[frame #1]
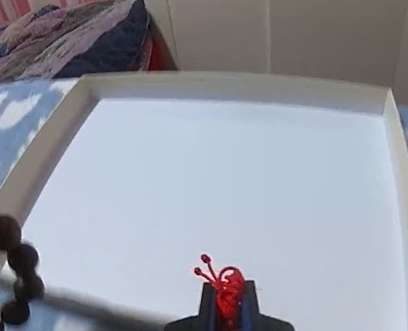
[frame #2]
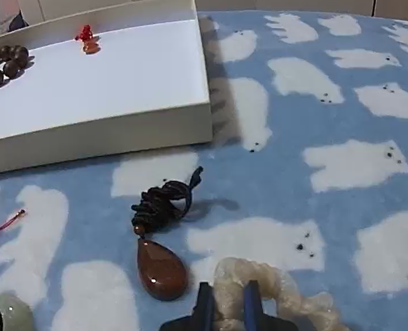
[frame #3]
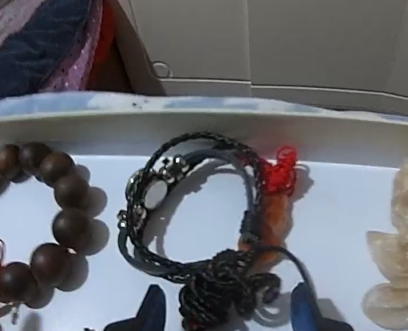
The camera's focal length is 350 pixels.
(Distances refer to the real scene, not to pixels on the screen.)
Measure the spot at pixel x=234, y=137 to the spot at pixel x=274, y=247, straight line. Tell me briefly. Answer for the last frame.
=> I'd say 54 mm.
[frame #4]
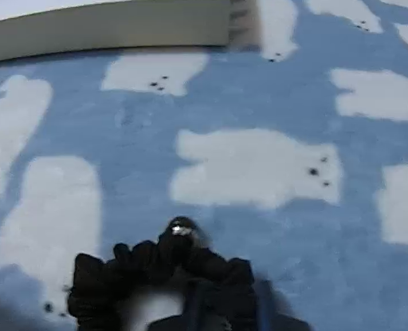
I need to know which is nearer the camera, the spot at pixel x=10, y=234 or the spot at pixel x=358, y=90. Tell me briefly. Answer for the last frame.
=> Looks like the spot at pixel x=10, y=234.
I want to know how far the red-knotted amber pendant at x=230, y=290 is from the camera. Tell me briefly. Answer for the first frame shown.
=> 106 mm, roughly.
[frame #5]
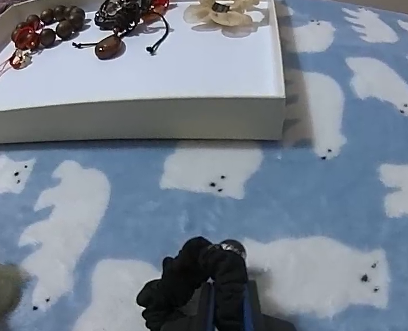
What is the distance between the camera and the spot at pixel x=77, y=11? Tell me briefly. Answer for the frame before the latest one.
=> It's roughly 186 mm from the lens.
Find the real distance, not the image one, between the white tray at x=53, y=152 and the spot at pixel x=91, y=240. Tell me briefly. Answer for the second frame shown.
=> I get 78 mm.
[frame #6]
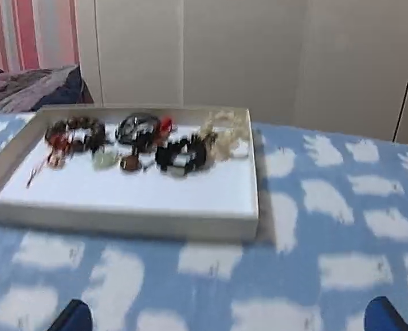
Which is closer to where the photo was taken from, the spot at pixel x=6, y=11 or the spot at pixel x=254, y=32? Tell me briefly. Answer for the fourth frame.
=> The closer one is the spot at pixel x=254, y=32.
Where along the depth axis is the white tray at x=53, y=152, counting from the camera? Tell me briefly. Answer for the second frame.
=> It's about 239 mm away.
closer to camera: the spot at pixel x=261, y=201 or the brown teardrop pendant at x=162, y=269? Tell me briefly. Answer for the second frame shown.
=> The brown teardrop pendant at x=162, y=269 is closer.
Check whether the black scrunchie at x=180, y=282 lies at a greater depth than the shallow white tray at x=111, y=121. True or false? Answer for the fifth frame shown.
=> false
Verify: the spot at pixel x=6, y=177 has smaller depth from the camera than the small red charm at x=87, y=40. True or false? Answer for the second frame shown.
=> true
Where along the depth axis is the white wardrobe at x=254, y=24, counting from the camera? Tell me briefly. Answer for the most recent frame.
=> Approximately 1090 mm.
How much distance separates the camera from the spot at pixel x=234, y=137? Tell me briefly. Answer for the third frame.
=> That's 163 mm.
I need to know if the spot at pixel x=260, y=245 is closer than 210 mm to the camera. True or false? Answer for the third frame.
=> true
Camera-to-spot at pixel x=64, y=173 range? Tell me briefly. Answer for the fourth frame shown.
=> The spot at pixel x=64, y=173 sits about 156 mm away.
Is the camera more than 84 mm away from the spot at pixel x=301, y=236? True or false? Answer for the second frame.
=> true
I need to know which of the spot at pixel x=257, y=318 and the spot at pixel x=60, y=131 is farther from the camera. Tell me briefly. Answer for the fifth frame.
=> The spot at pixel x=60, y=131 is further away.
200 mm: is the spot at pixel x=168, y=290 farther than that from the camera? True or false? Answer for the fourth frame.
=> false
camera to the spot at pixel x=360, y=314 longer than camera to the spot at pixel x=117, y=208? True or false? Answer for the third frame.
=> false
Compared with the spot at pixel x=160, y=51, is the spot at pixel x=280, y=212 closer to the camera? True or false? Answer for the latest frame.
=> true
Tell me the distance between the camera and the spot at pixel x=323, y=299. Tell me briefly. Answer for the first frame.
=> 208 mm from the camera.
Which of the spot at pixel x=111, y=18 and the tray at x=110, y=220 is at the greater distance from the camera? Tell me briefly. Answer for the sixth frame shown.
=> It would be the spot at pixel x=111, y=18.
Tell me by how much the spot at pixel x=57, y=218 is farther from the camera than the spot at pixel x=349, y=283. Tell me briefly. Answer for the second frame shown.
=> Close to 49 mm.
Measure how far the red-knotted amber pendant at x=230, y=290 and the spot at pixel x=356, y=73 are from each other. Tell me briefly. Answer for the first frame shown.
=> Best guess: 1065 mm.
